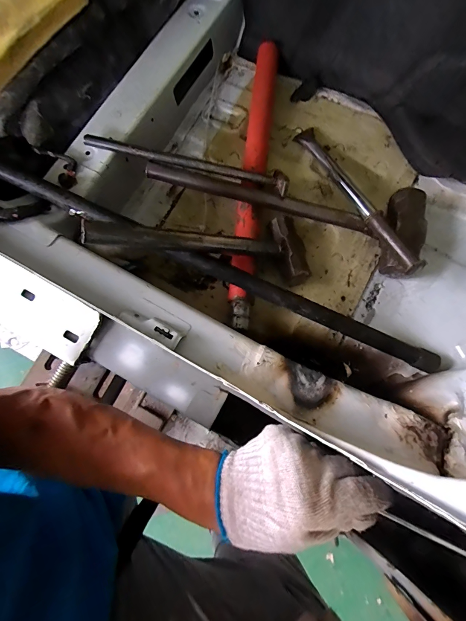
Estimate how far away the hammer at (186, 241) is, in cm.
40.2
